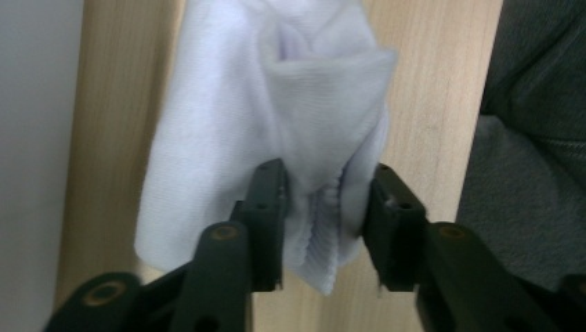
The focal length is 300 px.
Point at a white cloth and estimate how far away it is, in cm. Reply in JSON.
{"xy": [296, 46], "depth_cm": 9.4}
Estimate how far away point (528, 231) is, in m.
0.206
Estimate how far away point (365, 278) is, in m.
0.132
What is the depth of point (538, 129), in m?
0.223
